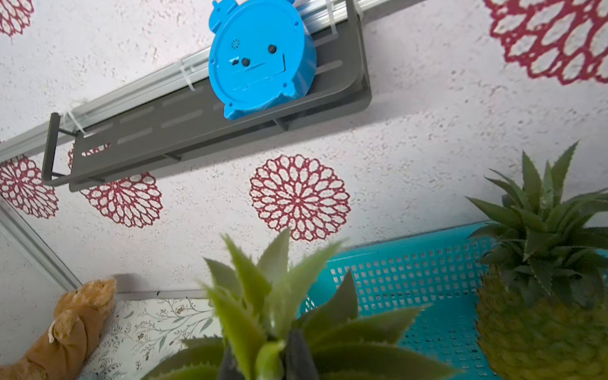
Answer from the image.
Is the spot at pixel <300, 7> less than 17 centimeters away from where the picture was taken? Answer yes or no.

no

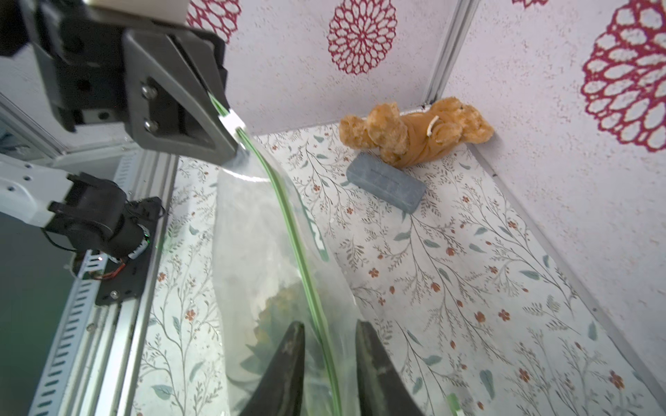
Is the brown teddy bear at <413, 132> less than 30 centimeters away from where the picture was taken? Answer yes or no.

no

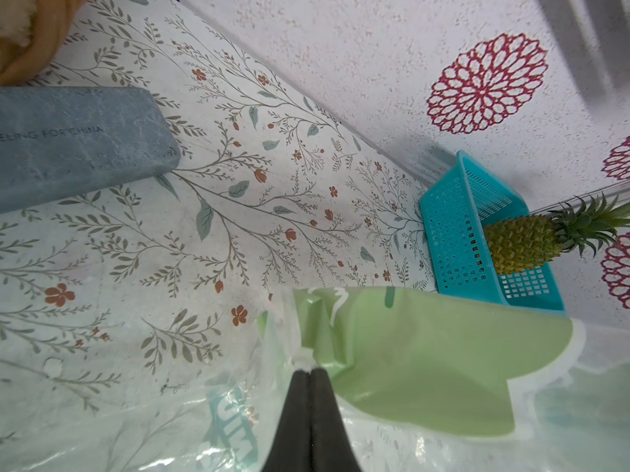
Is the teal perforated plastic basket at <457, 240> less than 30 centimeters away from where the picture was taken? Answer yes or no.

no

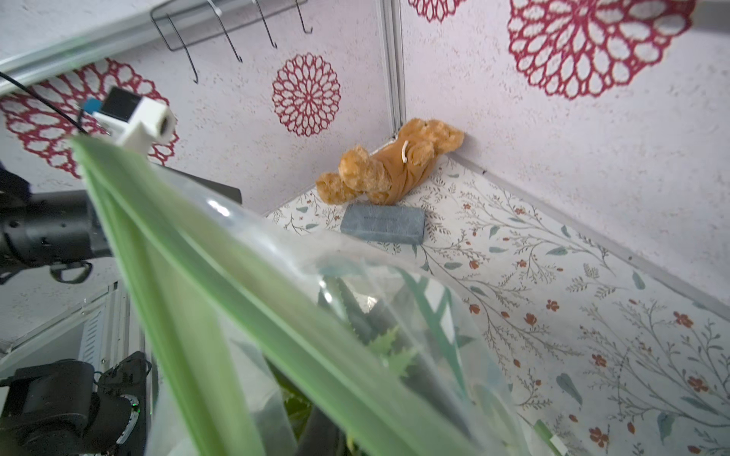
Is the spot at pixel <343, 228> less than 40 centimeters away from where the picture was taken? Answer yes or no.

no

